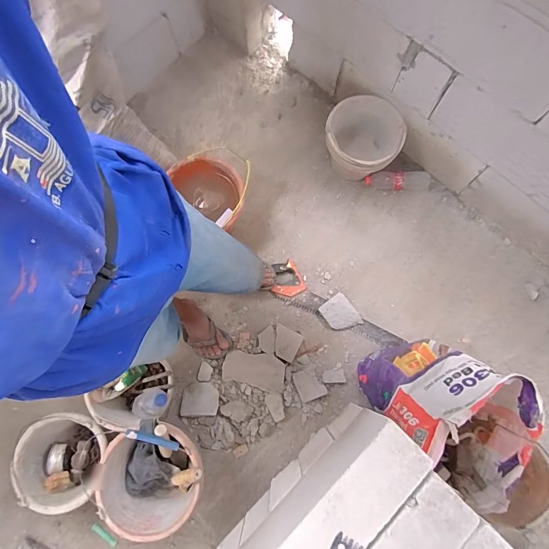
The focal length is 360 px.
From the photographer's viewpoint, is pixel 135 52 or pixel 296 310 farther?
pixel 135 52

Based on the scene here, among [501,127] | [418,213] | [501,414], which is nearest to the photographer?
[501,414]

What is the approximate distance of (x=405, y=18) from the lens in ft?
3.243

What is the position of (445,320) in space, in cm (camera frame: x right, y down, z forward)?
(58.9, 15.9, 125.3)

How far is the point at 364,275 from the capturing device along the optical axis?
4.254 feet

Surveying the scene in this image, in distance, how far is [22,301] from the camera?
263 millimetres

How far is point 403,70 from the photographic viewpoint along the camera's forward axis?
1110 millimetres

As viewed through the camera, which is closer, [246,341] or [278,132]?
[246,341]

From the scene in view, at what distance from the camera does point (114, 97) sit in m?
1.031

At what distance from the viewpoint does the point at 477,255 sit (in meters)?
1.294

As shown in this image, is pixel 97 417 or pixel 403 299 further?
pixel 403 299

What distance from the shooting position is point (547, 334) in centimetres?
121.6

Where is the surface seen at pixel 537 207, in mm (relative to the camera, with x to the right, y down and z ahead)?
(808, -205, 1121)

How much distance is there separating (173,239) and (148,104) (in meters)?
1.204

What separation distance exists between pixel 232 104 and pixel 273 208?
48.2 centimetres

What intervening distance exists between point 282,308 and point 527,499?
880mm

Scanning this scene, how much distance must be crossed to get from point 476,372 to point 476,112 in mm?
721

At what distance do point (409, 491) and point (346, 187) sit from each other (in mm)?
1043

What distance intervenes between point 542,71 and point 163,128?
1236 millimetres

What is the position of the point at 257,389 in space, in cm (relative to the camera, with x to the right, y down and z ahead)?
(-5.6, 37.7, 119.9)

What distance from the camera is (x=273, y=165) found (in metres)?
1.410

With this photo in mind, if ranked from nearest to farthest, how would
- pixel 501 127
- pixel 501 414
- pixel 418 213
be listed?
pixel 501 414, pixel 501 127, pixel 418 213

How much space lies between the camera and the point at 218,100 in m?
1.476
